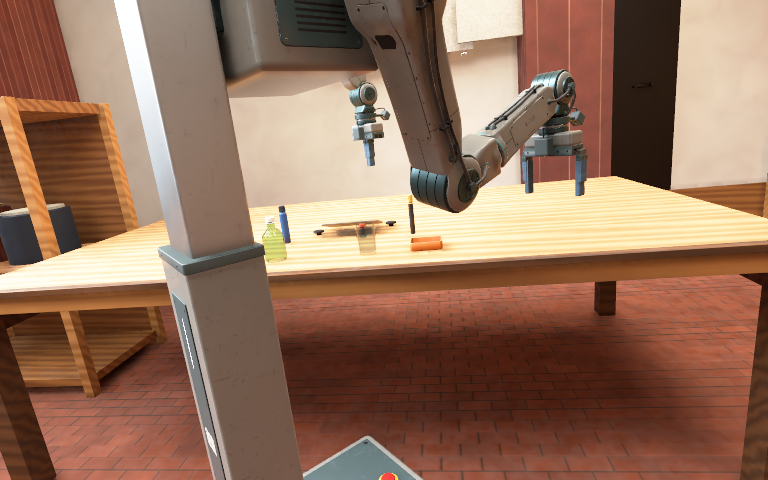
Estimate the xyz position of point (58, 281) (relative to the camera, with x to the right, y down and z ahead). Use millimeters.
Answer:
(-1000, 127, 1324)

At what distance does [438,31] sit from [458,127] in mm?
144

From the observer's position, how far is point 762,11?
3188mm

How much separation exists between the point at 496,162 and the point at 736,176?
12.541ft

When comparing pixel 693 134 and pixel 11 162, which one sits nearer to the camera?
pixel 11 162

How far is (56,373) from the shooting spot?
2101mm

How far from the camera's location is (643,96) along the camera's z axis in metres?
3.424

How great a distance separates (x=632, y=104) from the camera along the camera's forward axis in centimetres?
344.8

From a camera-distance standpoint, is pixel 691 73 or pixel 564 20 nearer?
pixel 564 20

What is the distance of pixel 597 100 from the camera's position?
315.3 centimetres

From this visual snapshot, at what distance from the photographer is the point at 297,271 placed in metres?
1.120

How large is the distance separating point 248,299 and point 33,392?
225.1 centimetres

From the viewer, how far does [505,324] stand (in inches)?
90.53

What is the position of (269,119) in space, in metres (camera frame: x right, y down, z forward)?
(-1.016, -1.069, 3.824)

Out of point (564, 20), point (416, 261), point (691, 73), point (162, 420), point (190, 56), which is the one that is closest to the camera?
point (190, 56)

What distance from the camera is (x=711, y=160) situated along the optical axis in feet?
11.428

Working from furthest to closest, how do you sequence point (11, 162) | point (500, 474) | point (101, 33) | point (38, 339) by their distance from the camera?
point (101, 33) > point (38, 339) > point (11, 162) > point (500, 474)

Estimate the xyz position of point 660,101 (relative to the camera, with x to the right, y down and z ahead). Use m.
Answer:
(2.194, -1.099, 3.419)

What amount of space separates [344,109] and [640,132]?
2445 mm

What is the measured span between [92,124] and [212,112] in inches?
84.18

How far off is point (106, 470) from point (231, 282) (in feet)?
4.695

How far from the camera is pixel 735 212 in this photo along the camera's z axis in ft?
4.180

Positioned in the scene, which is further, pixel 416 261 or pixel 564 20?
pixel 564 20
